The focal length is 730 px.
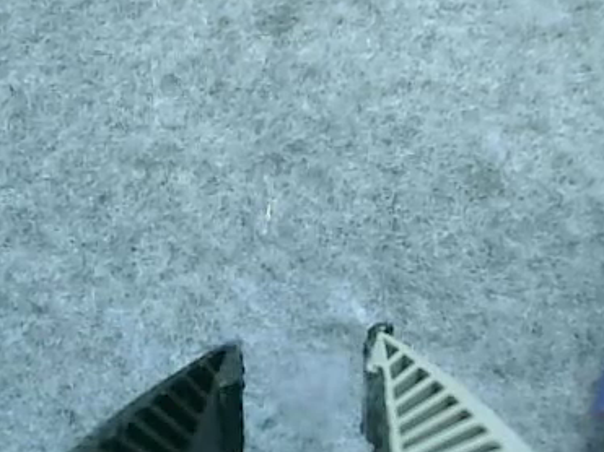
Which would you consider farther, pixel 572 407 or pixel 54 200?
pixel 54 200

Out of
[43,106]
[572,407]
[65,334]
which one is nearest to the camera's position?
[572,407]

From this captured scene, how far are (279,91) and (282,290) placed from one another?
2.02 inches

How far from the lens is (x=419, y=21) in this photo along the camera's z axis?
184mm

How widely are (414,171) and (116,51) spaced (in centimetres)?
8.7

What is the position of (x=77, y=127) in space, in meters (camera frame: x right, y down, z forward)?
(-0.059, -0.026, 0.191)

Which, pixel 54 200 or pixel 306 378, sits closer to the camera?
pixel 306 378

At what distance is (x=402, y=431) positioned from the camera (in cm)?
10.0

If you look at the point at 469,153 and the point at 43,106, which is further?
the point at 43,106

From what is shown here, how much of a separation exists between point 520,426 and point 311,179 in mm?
71

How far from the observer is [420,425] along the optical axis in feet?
0.33

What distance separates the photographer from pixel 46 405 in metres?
0.17

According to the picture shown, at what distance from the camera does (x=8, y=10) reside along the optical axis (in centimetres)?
20.8

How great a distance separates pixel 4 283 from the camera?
0.18 meters

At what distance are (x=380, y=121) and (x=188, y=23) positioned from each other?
0.06m

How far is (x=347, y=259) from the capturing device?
0.543 ft

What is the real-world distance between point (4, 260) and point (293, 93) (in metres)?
0.08

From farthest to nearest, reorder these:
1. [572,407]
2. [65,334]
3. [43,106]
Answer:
[43,106] → [65,334] → [572,407]

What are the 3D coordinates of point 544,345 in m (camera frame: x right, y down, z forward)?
(0.051, 0.025, 0.155)

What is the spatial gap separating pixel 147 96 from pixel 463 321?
9.8 cm

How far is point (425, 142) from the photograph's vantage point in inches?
6.77

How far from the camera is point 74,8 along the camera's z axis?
0.672ft

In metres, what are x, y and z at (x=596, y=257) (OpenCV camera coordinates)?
(0.063, 0.007, 0.159)
